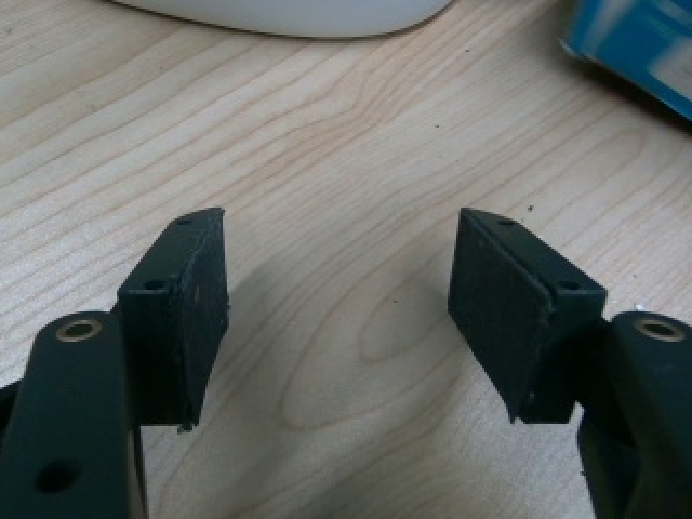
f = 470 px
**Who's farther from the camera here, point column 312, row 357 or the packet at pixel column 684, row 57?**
the packet at pixel column 684, row 57

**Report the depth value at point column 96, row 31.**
roughly 14 centimeters

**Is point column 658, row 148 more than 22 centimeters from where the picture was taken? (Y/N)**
N

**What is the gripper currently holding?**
Nothing; the gripper is empty.

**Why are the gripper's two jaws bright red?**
They are not red; they are black.

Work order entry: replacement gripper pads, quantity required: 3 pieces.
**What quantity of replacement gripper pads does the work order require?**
The work order requires 3 pieces.

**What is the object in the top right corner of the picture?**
It is a blue item with a pale patch, resembling a box or packet, and it is only partly visible.

